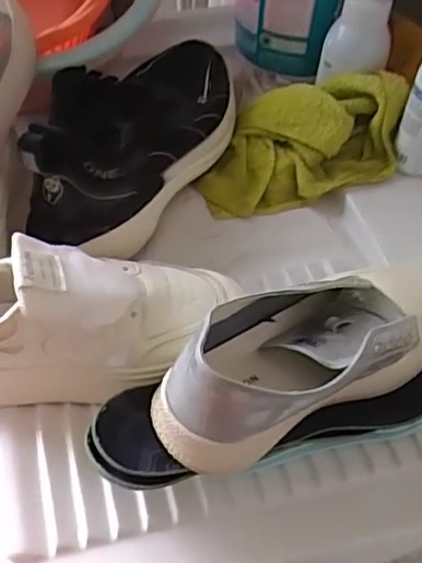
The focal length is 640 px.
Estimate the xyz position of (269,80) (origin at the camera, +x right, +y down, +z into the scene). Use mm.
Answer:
(67, -231, 748)

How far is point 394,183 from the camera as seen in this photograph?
2.194ft

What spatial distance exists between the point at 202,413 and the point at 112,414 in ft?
0.287

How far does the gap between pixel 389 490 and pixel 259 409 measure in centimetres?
16.2

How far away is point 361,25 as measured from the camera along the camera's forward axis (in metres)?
0.646

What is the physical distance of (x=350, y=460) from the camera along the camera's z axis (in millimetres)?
485

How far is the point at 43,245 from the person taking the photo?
0.460 metres

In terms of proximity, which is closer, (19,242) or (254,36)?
(19,242)

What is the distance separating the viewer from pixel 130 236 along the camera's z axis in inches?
22.98

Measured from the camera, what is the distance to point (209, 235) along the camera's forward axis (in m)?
0.630

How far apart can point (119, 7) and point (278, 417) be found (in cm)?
49.0

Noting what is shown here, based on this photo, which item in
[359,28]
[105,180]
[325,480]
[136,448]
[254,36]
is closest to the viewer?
[136,448]

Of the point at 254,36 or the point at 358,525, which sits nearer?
the point at 358,525

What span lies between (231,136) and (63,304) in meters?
0.335

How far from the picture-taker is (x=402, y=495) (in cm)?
47.6

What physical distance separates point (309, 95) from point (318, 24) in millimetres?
92

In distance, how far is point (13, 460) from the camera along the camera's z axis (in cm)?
46.9

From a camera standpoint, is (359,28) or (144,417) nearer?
(144,417)

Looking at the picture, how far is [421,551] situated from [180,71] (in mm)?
506

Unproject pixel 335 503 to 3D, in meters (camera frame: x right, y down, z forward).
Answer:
(0.091, 0.163, 0.464)

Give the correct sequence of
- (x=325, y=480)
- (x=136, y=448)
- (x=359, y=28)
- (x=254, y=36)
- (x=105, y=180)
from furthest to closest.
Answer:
(x=254, y=36) → (x=359, y=28) → (x=105, y=180) → (x=325, y=480) → (x=136, y=448)

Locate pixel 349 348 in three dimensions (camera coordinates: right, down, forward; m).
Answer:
(0.090, 0.044, 0.419)

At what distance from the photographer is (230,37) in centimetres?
84.6
